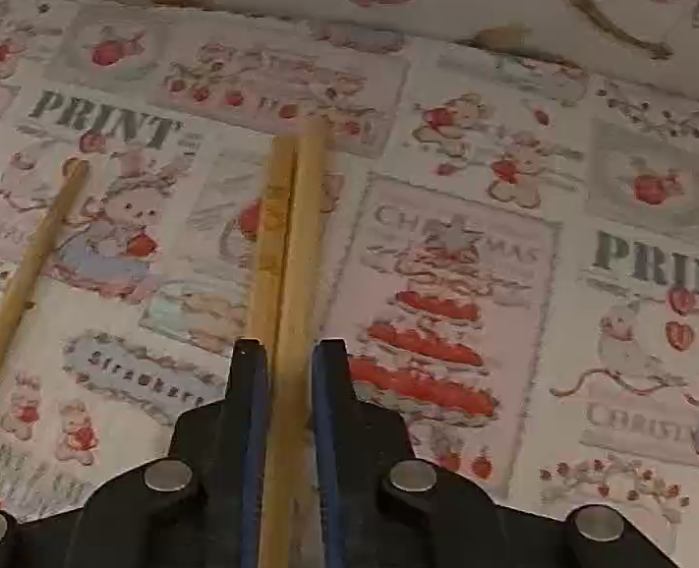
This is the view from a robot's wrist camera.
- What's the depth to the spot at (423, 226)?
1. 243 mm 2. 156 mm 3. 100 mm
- 2. 156 mm
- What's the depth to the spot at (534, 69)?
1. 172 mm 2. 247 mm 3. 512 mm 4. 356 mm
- 1. 172 mm
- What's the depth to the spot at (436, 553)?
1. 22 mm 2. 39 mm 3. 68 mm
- 3. 68 mm
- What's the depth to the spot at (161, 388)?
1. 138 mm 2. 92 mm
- 1. 138 mm
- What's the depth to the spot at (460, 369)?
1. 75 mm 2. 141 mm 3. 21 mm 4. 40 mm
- 2. 141 mm
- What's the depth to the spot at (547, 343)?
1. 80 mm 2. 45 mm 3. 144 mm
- 3. 144 mm
